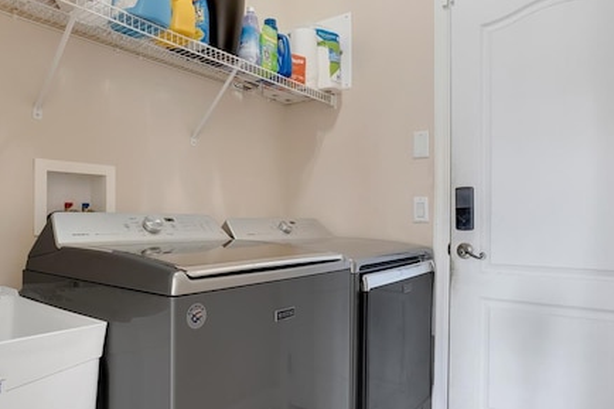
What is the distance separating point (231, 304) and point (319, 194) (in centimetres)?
148

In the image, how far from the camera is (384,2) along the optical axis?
91.6 inches

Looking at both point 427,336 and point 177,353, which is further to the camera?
point 427,336

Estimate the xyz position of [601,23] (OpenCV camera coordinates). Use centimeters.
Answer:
(108, -66, 185)

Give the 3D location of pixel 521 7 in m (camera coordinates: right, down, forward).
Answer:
(0.86, -0.79, 2.00)

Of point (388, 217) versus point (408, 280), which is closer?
point (408, 280)

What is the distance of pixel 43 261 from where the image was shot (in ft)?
4.09

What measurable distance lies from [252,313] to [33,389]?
50 cm

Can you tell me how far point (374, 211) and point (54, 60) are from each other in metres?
1.51

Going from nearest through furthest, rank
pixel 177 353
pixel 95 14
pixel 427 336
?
pixel 177 353 < pixel 95 14 < pixel 427 336

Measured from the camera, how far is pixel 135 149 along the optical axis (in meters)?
1.76

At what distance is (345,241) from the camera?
2.00m

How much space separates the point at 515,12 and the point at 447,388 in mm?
1630

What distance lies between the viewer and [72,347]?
36.8 inches

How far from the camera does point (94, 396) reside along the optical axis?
987mm

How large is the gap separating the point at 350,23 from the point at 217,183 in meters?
1.07

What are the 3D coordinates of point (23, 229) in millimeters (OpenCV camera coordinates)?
(-908, 81, 1390)

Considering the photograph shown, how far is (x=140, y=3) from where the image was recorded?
136 centimetres

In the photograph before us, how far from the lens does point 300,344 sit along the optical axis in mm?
1258

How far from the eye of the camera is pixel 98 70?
164 centimetres

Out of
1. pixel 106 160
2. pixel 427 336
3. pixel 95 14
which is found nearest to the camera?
pixel 95 14

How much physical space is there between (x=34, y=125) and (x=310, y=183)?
4.63 feet

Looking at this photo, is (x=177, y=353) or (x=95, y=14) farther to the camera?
(x=95, y=14)
